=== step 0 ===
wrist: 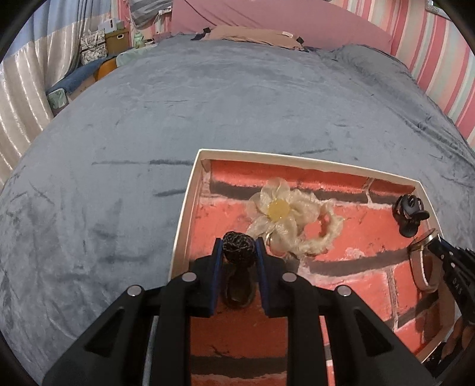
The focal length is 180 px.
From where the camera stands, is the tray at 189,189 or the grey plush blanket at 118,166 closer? The tray is the nearer one.
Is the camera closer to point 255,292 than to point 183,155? Yep
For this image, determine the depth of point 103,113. It's about 26.7 centimetres away.
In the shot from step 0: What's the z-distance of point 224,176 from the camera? 18.7 centimetres or so.
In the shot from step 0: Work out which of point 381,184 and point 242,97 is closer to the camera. Should be point 381,184.
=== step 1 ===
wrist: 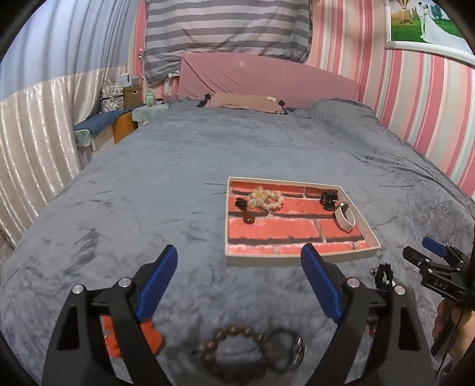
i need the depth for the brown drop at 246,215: The camera is 39.7 centimetres from the brown drop at 246,215.
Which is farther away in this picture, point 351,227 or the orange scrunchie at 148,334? I'd go with point 351,227.
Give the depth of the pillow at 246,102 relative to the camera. It's 153.5 centimetres away.
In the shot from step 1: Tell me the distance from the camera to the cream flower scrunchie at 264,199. Maybe 41.8 centimetres.
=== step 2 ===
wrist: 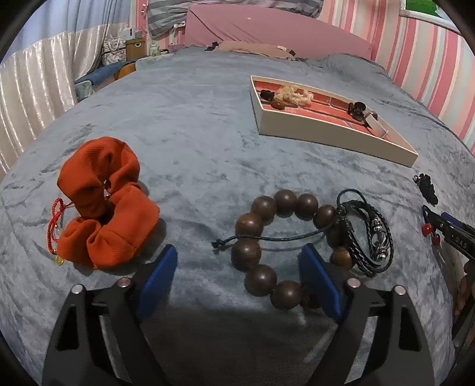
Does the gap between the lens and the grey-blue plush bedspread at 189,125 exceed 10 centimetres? Yep
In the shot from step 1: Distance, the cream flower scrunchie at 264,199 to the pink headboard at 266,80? 166.1 centimetres or so.
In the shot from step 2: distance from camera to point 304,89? 37.4 centimetres, roughly.
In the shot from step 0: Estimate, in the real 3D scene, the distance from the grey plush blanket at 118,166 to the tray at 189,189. About 12.7 centimetres, straight-line.
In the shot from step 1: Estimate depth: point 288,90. It's roughly 160.7 centimetres from the lens.
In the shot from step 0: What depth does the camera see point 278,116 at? 28.0 centimetres or so.
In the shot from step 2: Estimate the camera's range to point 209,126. 22.8 centimetres or so.
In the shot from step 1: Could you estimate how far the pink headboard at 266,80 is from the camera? I'd say 157.8 centimetres.
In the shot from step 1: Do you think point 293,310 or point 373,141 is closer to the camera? Point 293,310 sits closer.
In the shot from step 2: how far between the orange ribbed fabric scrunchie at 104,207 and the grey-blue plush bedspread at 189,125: Best guess: 16.4 centimetres.
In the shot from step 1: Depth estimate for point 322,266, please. It's roughly 8.6 centimetres from the lens.
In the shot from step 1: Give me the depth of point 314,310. Roughly 22.8 centimetres from the viewpoint.
